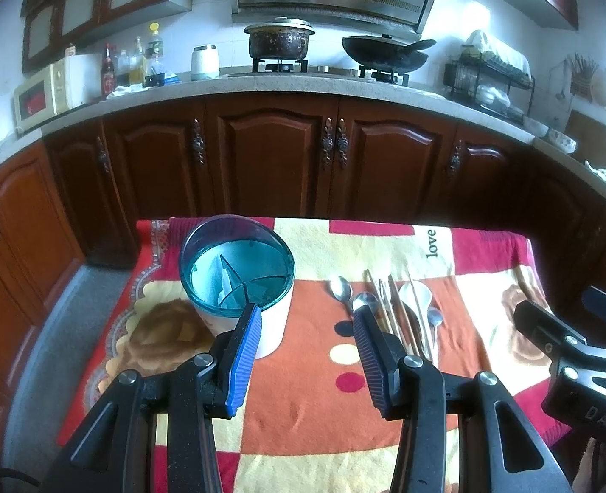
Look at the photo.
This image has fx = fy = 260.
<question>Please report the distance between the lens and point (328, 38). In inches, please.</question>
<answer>About 36.5 in</answer>
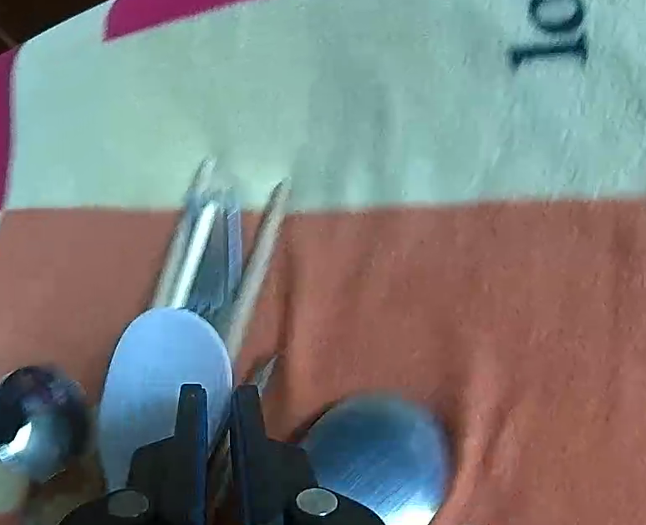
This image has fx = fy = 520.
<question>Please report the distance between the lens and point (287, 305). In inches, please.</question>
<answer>About 6.1 in</answer>
